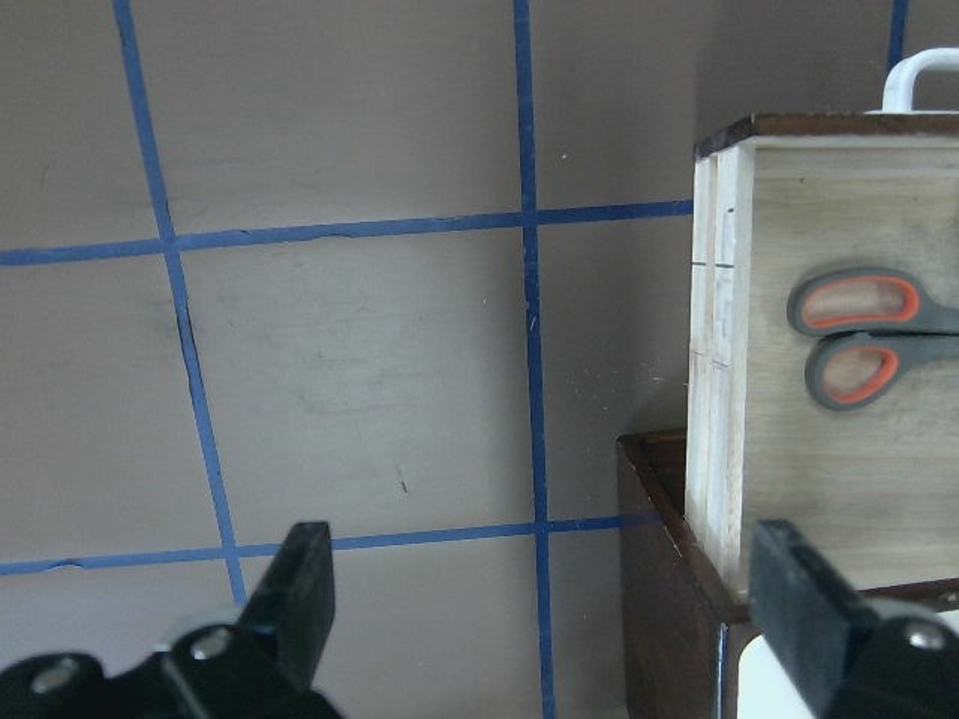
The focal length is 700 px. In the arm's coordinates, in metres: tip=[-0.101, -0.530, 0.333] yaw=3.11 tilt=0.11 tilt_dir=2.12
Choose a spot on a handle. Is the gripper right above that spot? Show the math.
Handle: pixel (896, 93)
Where the gripper would land: (489, 273)
Error right in the image ≈ 0.189 m
Error up in the image ≈ 0.102 m
Image right, in the arm's axes = (cos(yaw), sin(yaw)) = (cos(3.11), sin(3.11)) = (-1.000, 0.032)
Image up, in the arm's axes = (-sin(yaw), cos(yaw)) = (-0.032, -1.000)
Move = error right × image right + error up × image up = 0.189 × (-1.000, 0.032) + 0.102 × (-0.032, -1.000) = (-0.192, -0.096) m
Goal = tip + move = (-0.101, -0.530) + (-0.192, -0.096) = (-0.293, -0.626) m
Distance to move = √((-0.192)² + (-0.096)²) = 0.215 m
Lined up (within 0.02 m)? 0.215 ≥ 0.02, so no
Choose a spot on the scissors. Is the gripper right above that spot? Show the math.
Scissors: pixel (880, 328)
Where the gripper would land: (489, 273)
Error right in the image ≈ 0.210 m
Error up in the image ≈ -0.017 m
Image right, in the arm's axes = (cos(yaw), sin(yaw)) = (cos(3.11), sin(3.11)) = (-1.000, 0.032)
Image up, in the arm's axes = (-sin(yaw), cos(yaw)) = (-0.032, -1.000)
Move = error right × image right + error up × image up = 0.210 × (-1.000, 0.032) + (-0.017) × (-0.032, -1.000) = (-0.209, 0.024) m
Goal = tip + move = (-0.101, -0.530) + (-0.209, 0.024) = (-0.310, -0.506) m
Distance to move = √((-0.209)² + 0.024²) = 0.210 m
Lined up (within 0.02 m)? 0.210 ≥ 0.02, so no
